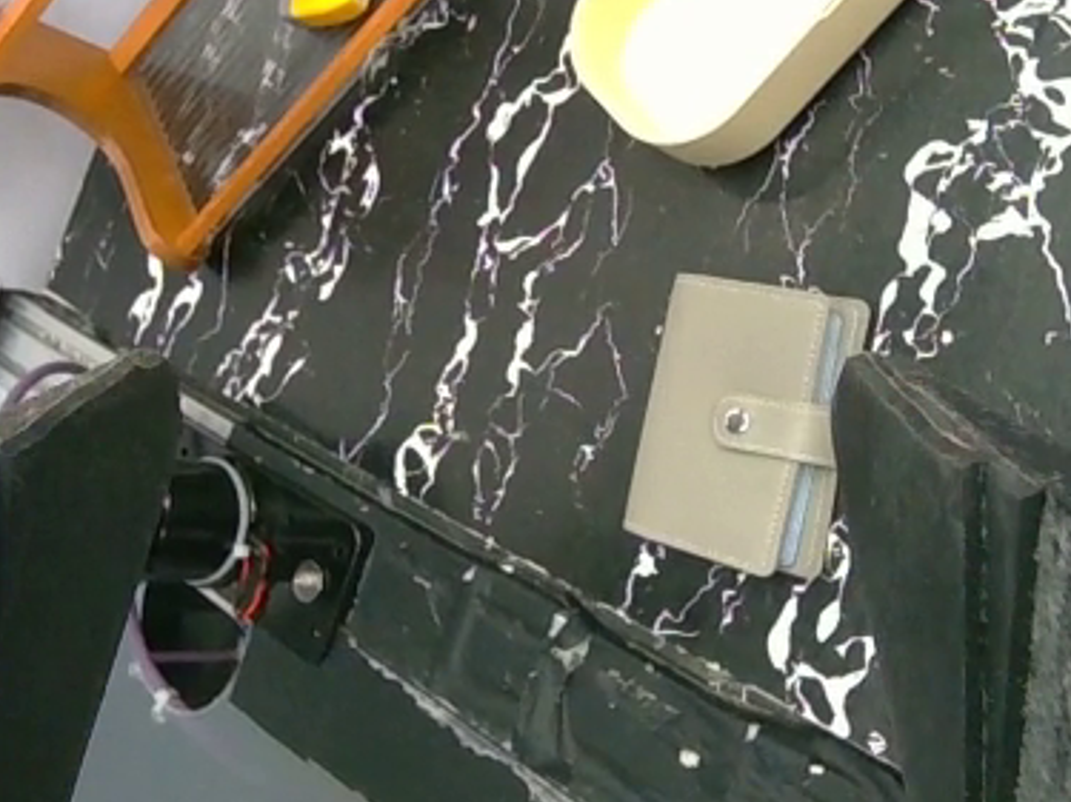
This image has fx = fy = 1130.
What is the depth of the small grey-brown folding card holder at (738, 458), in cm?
41.7
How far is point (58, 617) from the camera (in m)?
0.110
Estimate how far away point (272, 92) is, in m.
0.660
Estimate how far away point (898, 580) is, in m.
0.123
